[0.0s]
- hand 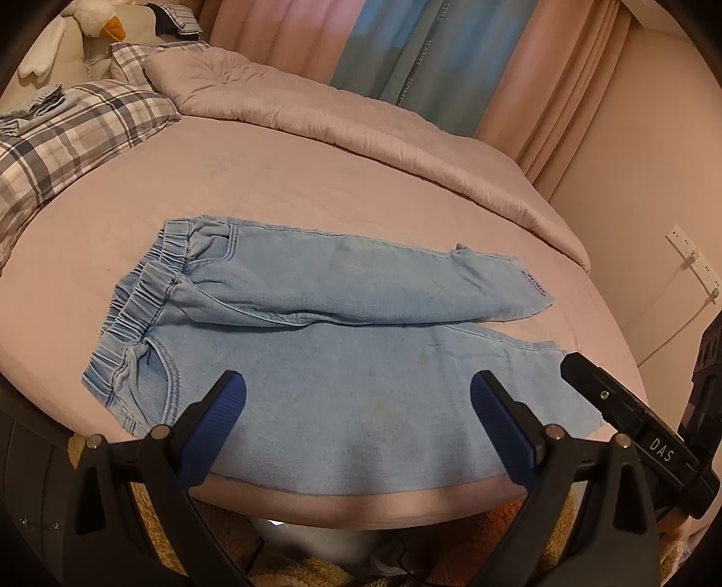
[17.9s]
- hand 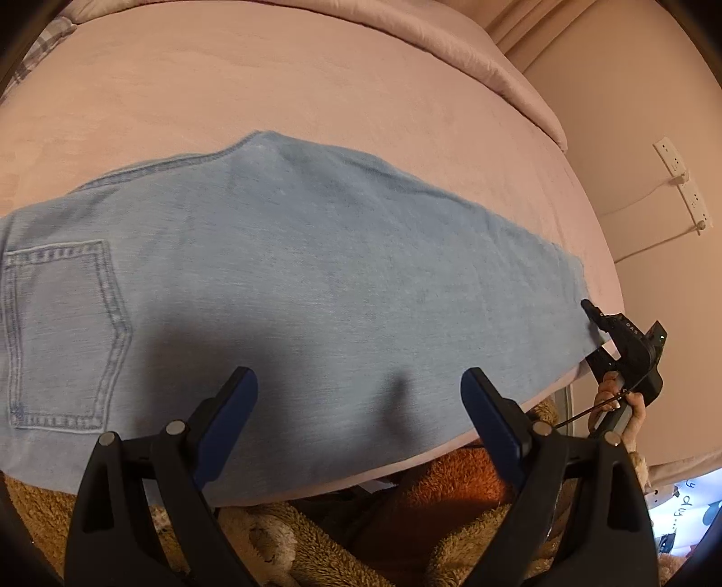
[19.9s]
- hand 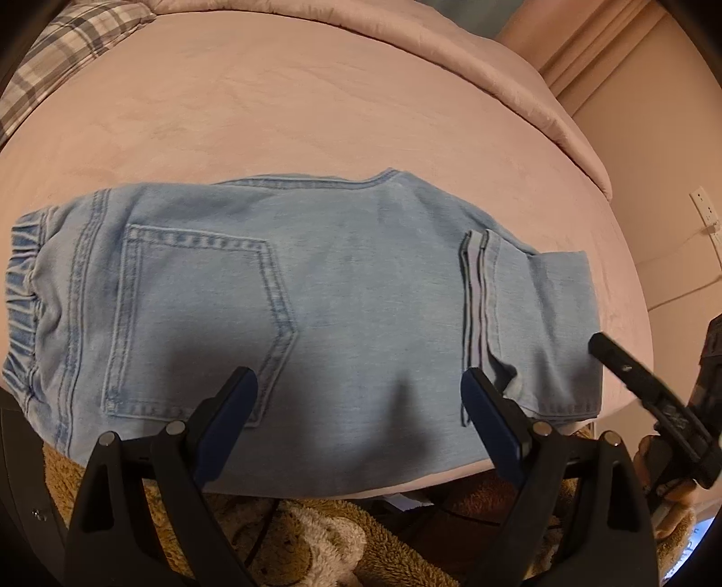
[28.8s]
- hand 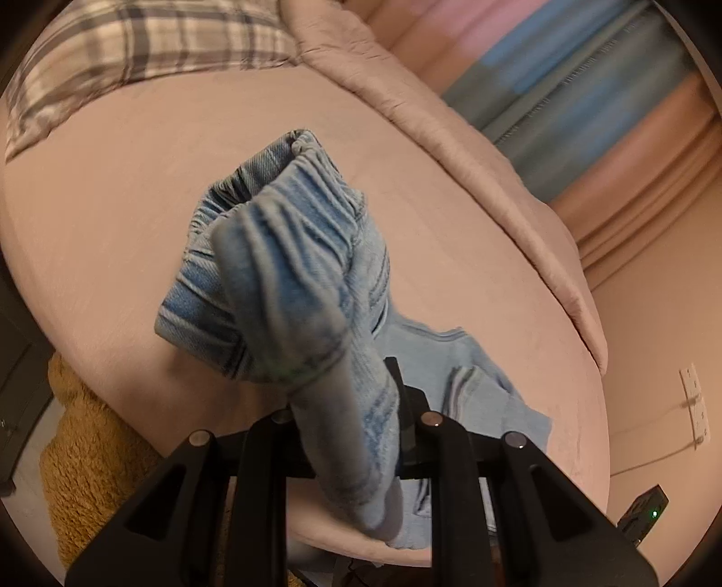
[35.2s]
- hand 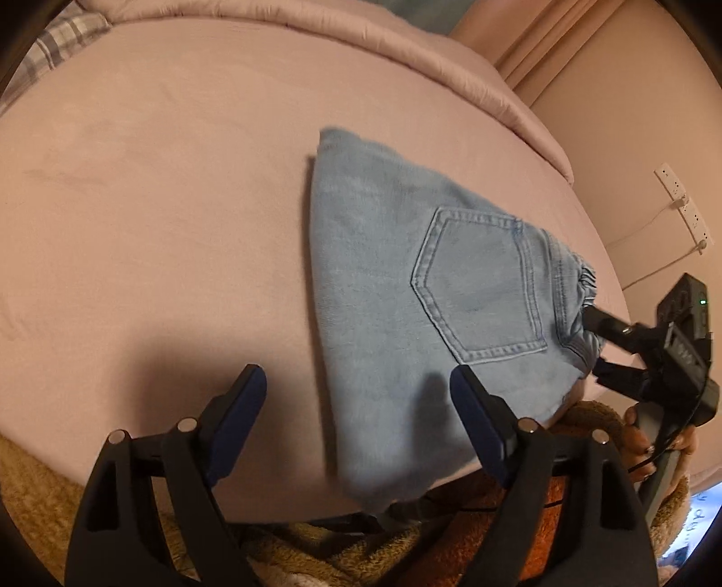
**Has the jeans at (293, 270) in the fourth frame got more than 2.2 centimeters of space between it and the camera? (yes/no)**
Yes.

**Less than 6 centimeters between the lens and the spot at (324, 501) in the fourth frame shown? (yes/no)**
No.

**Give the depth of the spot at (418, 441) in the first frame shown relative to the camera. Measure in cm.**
21.0 centimeters.

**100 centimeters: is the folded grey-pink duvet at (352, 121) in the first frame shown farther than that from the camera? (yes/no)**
No.

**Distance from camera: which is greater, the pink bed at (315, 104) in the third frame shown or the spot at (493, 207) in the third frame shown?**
The spot at (493, 207) in the third frame shown.

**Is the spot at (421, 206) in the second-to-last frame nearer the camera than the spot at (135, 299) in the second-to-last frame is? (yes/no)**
No.

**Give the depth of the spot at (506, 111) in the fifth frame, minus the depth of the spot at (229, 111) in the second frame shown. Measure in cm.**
41.1 centimeters.

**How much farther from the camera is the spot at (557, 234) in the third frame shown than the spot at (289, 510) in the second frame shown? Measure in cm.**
13.1 centimeters.

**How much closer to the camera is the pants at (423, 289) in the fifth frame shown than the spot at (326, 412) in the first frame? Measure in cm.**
4.8 centimeters.

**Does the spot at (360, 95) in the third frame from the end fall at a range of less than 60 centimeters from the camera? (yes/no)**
Yes.

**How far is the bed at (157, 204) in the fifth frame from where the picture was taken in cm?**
12.4 centimeters.

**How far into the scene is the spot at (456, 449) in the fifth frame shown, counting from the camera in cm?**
12.1 centimeters.

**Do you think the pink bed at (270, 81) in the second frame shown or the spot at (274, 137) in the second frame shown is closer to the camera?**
The spot at (274, 137) in the second frame shown.

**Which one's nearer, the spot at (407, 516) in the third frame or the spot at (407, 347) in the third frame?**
The spot at (407, 347) in the third frame.

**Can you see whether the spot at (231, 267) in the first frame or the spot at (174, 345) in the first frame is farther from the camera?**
The spot at (231, 267) in the first frame.

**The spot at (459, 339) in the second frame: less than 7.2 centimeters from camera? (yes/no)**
No.

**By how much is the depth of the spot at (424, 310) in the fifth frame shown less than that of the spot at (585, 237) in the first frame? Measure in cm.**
98.1 centimeters.

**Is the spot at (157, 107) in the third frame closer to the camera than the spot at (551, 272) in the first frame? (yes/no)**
Yes.

